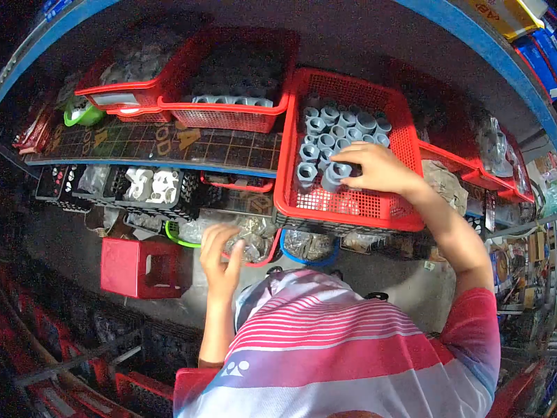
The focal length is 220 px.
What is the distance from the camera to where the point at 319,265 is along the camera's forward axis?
121.1cm

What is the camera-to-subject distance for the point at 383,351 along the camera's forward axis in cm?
16.6

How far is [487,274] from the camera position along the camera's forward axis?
0.708 ft

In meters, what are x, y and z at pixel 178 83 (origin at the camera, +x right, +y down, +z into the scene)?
(-0.248, -0.301, 0.411)

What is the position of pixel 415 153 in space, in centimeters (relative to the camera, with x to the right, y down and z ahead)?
(27.5, -11.6, 35.8)

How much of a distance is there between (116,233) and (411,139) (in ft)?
5.087

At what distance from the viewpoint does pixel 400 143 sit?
0.400 metres

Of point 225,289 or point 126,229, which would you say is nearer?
point 225,289

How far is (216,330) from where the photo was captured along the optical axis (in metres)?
0.304

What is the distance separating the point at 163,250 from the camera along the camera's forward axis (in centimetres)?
107.9

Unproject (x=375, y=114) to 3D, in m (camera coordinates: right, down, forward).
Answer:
(0.214, -0.218, 0.416)

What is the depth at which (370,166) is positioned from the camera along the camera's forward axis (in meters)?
0.286

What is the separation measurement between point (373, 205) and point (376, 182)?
0.166 meters

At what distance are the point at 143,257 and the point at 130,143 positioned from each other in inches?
24.68

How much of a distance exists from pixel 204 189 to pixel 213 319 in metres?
0.616

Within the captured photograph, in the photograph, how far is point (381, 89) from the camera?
1.353 ft

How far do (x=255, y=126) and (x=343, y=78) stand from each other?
0.770 ft

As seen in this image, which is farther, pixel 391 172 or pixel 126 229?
pixel 126 229

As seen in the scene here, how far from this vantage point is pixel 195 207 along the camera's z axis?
0.807 meters

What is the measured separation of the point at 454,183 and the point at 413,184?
0.319 meters
